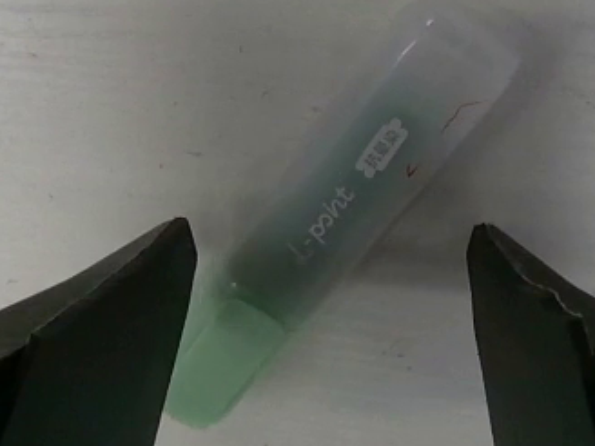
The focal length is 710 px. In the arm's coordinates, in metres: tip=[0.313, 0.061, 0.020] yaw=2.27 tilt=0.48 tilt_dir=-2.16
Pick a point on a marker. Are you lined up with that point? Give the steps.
Marker: pixel (351, 180)
Spot straight below the gripper: (329, 242)
Gap right in the picture ~ 0.006 m
Gap up in the picture ~ 0.018 m
Picture right, in the arm's axes = (cos(yaw), sin(yaw)) = (cos(2.27), sin(2.27)) = (-0.644, 0.765)
Picture up, in the arm's axes = (-sin(yaw), cos(yaw)) = (-0.765, -0.644)
Move = gap right * picture right + gap up * picture up = 0.006 * (-0.644, 0.765) + 0.018 * (-0.765, -0.644) = (-0.018, -0.007) m
Goal = tip + move = (0.313, 0.061) + (-0.018, -0.007) = (0.295, 0.054) m
Distance to move = sqrt((-0.018)**2 + (-0.007)**2) = 0.019 m
Lined up (within 0.02 m)? 0.019 < 0.02, so yes
